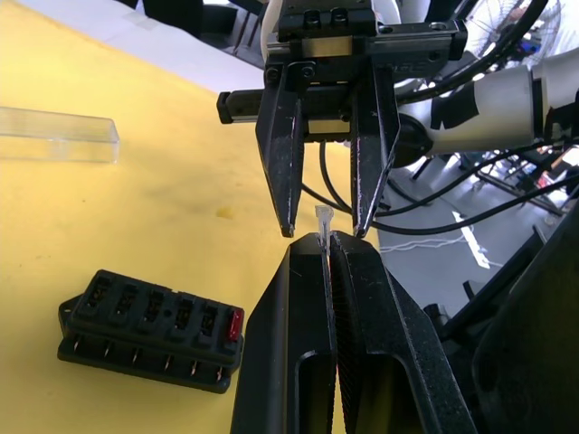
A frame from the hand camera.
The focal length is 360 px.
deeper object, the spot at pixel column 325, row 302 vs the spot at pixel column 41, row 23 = spot at pixel column 41, row 23
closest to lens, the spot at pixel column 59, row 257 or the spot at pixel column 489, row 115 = spot at pixel column 59, row 257
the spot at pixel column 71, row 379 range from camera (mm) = 178
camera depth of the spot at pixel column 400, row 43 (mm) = 144
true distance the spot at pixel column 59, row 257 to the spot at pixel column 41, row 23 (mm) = 364
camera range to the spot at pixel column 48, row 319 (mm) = 193
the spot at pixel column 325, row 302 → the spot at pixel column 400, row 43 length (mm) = 123
